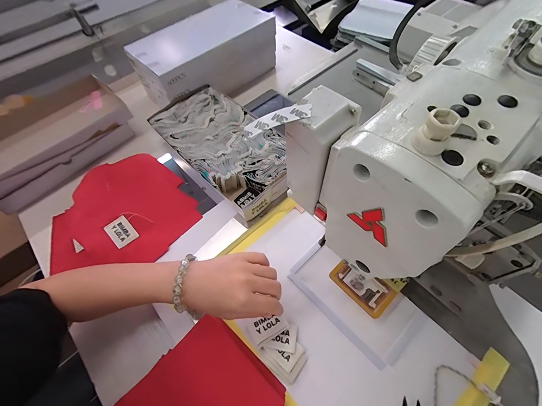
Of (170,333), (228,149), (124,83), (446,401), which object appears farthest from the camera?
(124,83)

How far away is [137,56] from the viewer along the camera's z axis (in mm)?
537

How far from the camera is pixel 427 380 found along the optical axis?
0.31 meters

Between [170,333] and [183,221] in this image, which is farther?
[183,221]

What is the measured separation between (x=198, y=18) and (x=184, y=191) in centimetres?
46.1

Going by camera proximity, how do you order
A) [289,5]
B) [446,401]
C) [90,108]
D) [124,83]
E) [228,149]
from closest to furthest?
[446,401]
[228,149]
[90,108]
[124,83]
[289,5]

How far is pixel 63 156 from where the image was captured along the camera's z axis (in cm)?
49.0

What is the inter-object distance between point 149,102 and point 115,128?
4.02 inches

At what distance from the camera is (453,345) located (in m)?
0.33

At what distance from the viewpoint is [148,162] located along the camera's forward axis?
498mm

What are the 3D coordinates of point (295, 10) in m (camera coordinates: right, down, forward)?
(0.112, -0.899, 1.199)

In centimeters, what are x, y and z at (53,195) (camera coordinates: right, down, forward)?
(-42.3, -1.4, 50.0)

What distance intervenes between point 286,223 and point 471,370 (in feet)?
0.98

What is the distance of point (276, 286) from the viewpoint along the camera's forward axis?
12.12 inches

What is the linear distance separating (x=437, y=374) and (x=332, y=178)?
0.29 m

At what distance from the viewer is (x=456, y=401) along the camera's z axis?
29.8cm

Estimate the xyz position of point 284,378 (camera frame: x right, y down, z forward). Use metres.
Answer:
(0.017, 0.216, 0.315)

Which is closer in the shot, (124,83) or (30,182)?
(30,182)

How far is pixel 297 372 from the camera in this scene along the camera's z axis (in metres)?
0.32

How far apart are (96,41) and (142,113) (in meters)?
0.60

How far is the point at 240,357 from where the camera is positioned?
0.33 meters

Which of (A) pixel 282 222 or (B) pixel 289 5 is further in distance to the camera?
(B) pixel 289 5

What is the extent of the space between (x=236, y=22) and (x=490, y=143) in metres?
0.72
